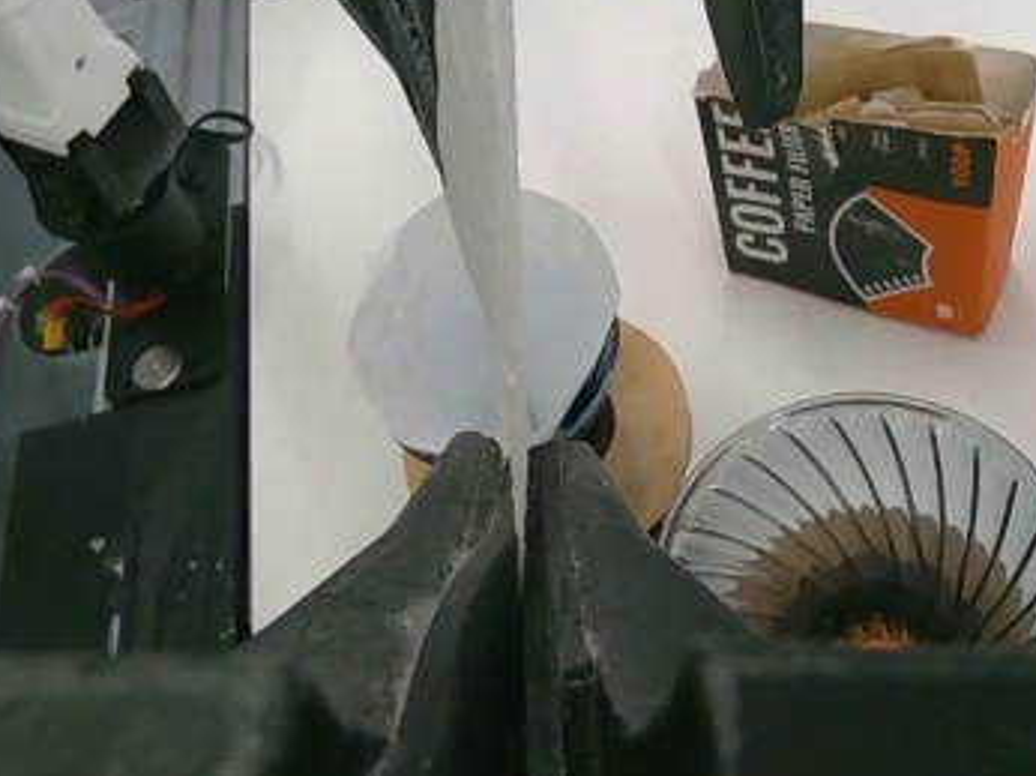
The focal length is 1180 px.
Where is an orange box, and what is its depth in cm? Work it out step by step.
Pixel: (881, 199)
Edge pixels: (704, 142), (1020, 196)
Span in the image = sqrt((1020 - 704)^2 + (196 - 142)^2) = 321 px
True span ≈ 14.0 cm
Depth = focal length * true span / span in the image = 1180 * 14.0 / 321 = 51.5 cm
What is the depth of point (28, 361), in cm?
70.6
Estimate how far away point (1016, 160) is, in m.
0.494
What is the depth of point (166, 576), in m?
0.592
